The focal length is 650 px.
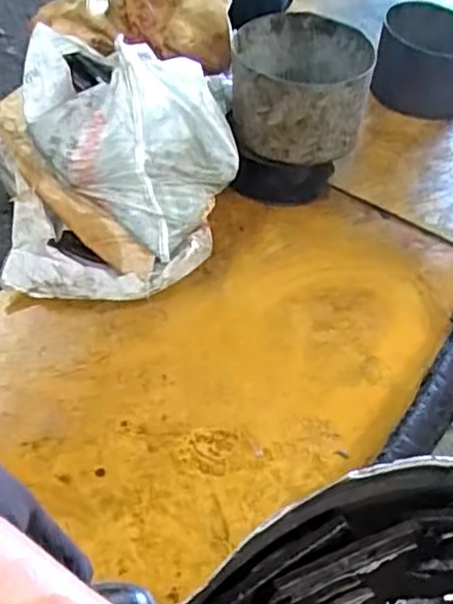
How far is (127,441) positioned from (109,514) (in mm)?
119

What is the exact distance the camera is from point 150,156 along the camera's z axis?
1.187 m

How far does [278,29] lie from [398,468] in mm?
1037

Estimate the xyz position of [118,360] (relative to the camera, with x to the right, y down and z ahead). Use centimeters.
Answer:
(-17.9, 9.7, 108.9)

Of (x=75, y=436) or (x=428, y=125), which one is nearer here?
(x=75, y=436)

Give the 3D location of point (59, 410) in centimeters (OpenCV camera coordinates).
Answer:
(-25.9, 16.8, 102.2)

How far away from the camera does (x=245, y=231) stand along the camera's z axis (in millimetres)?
1321

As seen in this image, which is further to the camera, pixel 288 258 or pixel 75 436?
pixel 288 258

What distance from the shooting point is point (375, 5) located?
6.860 ft

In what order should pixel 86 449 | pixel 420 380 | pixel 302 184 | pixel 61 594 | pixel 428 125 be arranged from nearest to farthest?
pixel 61 594, pixel 86 449, pixel 420 380, pixel 302 184, pixel 428 125

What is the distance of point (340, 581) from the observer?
0.504 m

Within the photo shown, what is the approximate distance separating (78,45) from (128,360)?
57.3 centimetres

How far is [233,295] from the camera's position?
3.891 feet

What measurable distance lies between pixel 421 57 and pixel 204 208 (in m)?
0.703

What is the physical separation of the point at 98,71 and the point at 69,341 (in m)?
0.510

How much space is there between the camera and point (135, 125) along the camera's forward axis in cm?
114.5

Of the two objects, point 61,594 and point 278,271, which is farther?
point 278,271

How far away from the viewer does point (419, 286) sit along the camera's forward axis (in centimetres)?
121.8

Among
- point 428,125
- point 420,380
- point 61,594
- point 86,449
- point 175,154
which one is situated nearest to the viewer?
point 61,594

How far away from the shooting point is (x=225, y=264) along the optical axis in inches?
49.45

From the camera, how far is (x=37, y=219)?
1179 millimetres

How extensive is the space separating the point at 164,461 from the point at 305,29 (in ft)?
2.880

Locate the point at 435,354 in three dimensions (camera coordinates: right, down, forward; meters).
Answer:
(0.363, 0.091, 1.112)
